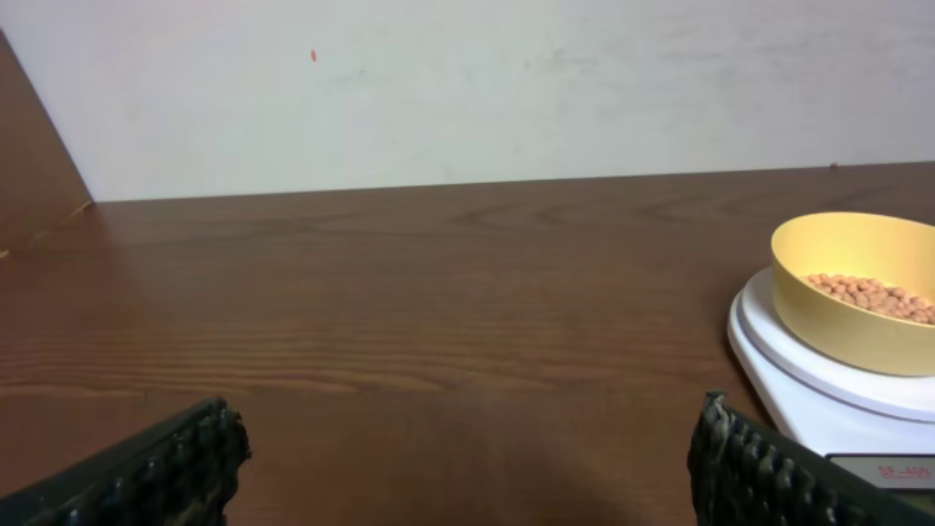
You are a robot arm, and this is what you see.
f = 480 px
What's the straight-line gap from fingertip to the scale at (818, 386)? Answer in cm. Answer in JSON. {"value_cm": 26.2}
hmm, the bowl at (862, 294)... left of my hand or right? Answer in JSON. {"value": "right"}
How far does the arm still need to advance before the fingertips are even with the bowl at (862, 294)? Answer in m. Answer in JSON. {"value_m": 0.184}
